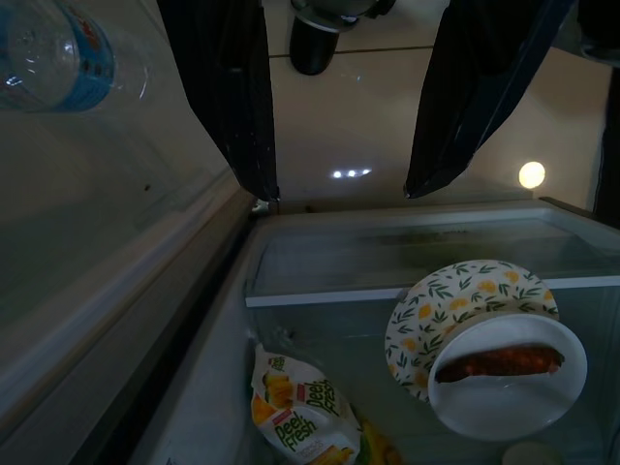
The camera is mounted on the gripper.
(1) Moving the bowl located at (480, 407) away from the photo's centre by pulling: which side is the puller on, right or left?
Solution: Right.
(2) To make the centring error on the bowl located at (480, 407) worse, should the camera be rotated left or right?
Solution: Left.
